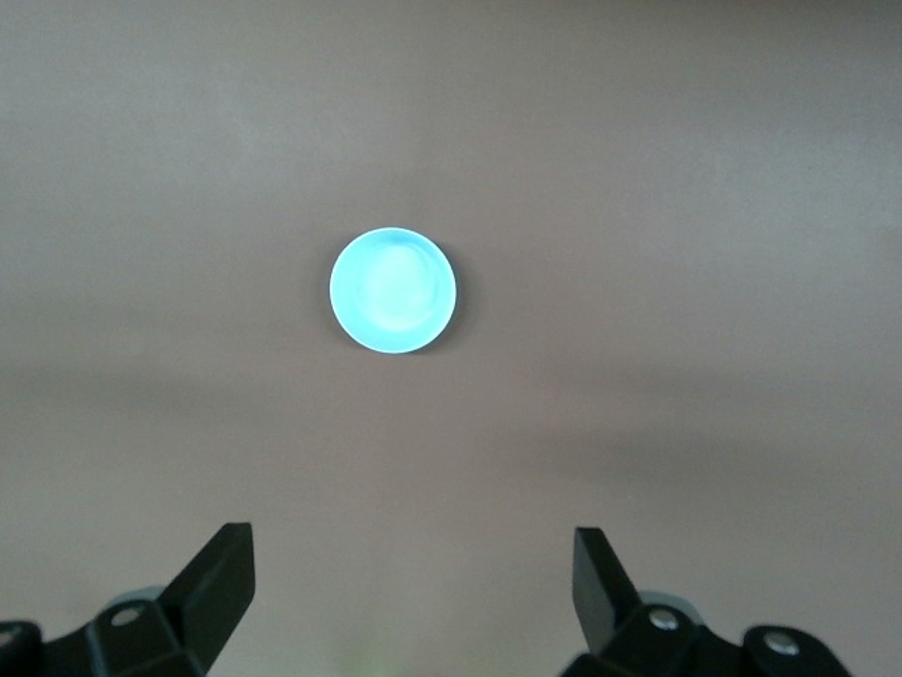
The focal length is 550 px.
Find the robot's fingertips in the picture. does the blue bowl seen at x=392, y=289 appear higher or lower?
higher
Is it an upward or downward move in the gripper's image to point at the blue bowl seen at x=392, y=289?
up
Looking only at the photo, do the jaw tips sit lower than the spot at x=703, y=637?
no
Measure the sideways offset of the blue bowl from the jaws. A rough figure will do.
left: 5 centimetres
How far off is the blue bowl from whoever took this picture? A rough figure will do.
56 centimetres
